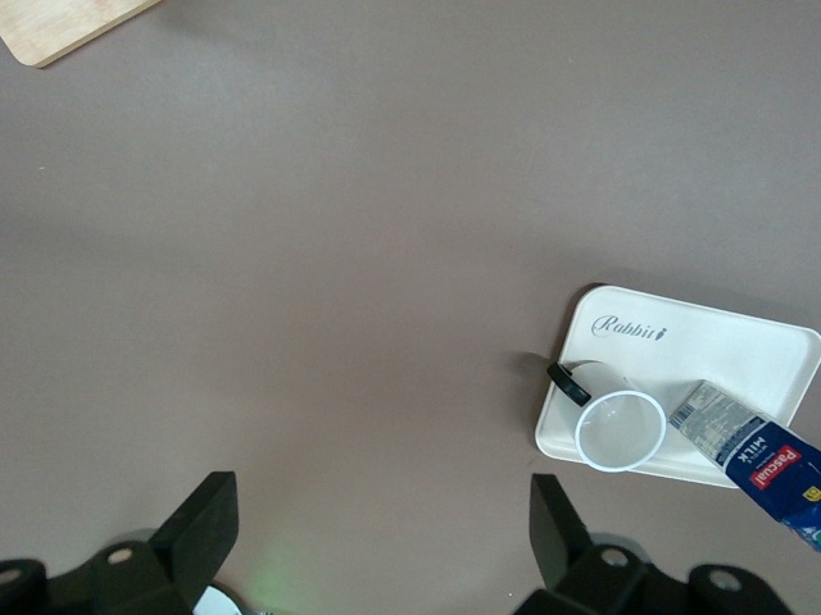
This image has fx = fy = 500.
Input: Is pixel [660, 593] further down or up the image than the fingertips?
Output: down
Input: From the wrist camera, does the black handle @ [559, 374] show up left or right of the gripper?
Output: right
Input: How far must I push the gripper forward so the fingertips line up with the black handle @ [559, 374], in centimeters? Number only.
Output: 35.7
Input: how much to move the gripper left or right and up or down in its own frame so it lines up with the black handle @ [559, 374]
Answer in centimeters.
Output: right 16.3, then down 3.4
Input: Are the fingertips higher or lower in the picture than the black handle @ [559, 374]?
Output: lower
